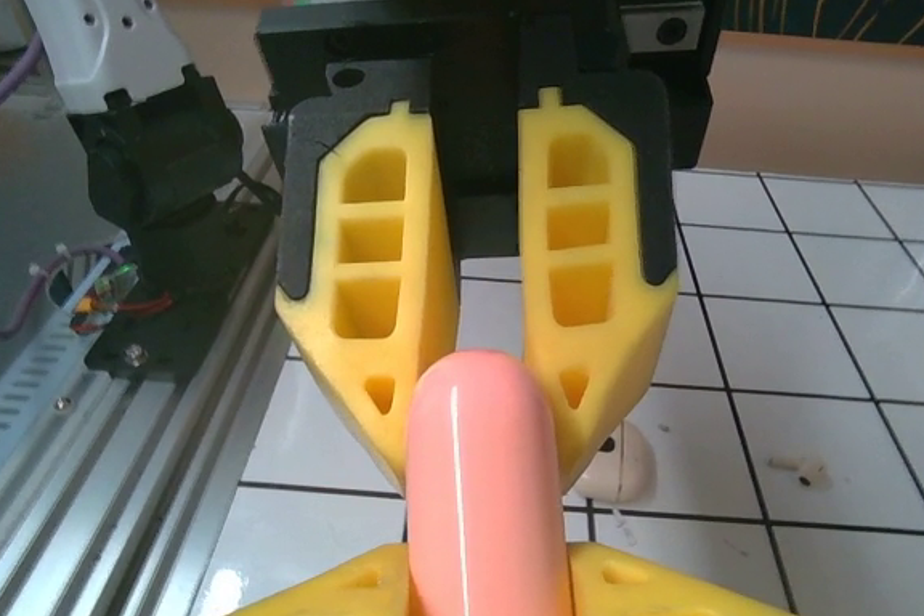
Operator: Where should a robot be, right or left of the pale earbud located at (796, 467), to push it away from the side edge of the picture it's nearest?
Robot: Right.
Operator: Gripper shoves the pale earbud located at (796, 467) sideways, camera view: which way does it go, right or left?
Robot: Right.
